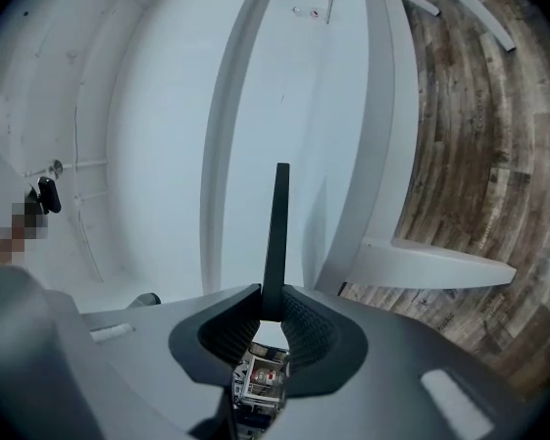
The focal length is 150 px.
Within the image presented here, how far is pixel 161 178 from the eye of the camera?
1.14 m

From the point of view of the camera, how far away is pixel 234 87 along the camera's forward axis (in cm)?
80.2

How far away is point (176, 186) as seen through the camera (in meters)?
1.13

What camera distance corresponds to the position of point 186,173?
3.527ft

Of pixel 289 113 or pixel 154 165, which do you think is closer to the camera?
pixel 289 113

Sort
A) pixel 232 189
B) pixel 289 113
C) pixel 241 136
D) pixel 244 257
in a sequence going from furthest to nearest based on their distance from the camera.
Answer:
pixel 244 257 > pixel 232 189 > pixel 241 136 > pixel 289 113

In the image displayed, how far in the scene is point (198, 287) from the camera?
150.3cm

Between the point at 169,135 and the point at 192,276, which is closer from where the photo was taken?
the point at 169,135

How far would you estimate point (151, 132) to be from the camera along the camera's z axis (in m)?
1.00

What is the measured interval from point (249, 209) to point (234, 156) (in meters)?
0.40

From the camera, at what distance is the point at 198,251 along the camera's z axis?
51.66 inches

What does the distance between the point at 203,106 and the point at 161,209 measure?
1024mm

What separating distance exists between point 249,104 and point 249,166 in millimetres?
432

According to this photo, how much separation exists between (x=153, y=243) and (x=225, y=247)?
1.03 m

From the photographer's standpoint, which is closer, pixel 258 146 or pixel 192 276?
pixel 258 146

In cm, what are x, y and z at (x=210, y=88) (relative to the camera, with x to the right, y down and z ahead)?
(-47.5, -95.6, 80.6)

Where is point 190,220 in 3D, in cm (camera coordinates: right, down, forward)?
(-75.1, 0.3, 121.5)

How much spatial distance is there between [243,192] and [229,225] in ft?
1.00

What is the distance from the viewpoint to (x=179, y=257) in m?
1.41

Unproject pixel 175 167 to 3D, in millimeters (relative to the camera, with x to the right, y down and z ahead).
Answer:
(-839, -443, 1072)

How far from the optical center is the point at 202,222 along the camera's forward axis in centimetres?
119.5

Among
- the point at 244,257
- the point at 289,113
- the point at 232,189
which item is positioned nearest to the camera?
the point at 289,113

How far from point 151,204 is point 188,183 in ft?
1.97
